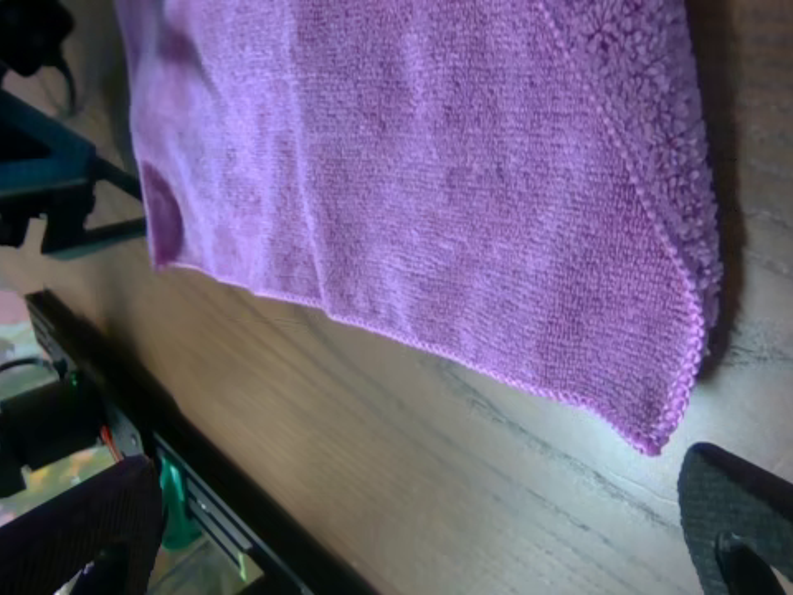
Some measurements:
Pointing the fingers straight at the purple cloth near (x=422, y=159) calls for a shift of 0.004 m to the right and 0.041 m up.
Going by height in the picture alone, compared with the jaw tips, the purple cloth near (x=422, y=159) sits higher.
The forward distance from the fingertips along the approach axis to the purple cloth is 0.093 m.
